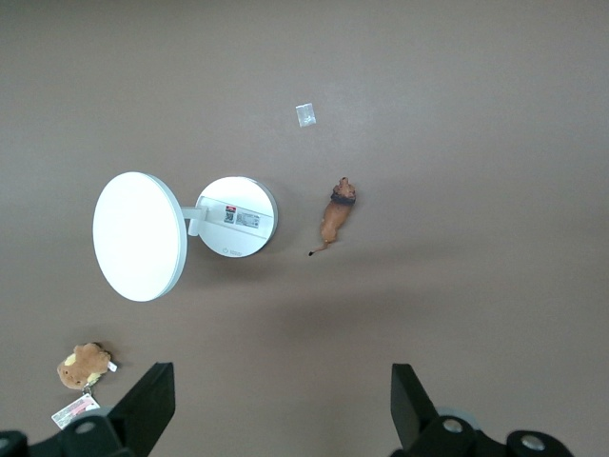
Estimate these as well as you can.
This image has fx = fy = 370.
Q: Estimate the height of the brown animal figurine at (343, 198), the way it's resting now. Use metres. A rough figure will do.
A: 0.07
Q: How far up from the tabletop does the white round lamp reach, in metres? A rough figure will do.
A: 0.25
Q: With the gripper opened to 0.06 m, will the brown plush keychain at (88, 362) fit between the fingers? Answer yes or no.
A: no
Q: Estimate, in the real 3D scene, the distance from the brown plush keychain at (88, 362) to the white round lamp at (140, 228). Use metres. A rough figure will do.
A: 0.39
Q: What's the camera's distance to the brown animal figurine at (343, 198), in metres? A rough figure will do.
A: 0.49
